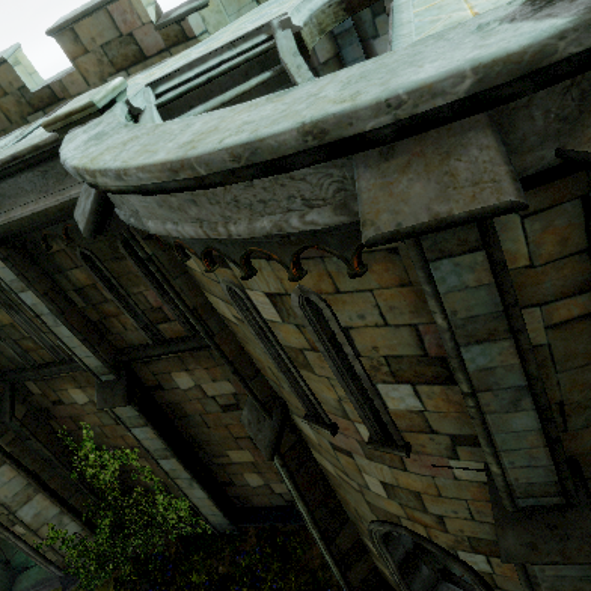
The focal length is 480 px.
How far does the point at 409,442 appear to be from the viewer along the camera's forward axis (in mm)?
5764

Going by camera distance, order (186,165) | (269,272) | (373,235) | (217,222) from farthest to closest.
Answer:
(269,272), (217,222), (186,165), (373,235)

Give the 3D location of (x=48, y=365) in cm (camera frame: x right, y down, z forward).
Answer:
(-556, 150, 1122)

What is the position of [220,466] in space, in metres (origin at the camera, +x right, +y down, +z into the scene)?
(-1.81, 4.03, 12.41)

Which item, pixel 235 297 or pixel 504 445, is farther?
pixel 235 297

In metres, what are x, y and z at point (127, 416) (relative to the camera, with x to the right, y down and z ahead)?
(-3.64, 2.54, 10.93)

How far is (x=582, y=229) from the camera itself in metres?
3.41

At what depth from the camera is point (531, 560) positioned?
17.6 ft

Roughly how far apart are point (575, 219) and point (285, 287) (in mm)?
2424

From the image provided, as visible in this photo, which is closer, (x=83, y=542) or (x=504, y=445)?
(x=504, y=445)

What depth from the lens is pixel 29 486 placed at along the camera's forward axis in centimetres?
1247

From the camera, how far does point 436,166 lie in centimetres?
270

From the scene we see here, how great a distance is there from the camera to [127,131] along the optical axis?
15.4ft

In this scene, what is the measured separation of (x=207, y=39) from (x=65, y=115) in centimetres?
389

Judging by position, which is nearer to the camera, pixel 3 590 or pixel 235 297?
pixel 235 297

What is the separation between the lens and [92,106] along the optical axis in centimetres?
610

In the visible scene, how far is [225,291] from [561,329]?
10.5ft

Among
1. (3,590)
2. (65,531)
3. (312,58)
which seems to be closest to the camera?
(312,58)

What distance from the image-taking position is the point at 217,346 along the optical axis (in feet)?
21.9

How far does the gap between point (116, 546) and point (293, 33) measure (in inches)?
526

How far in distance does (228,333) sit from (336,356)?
2.12m

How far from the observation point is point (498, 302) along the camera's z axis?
11.5ft

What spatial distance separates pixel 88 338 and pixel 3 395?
380 cm
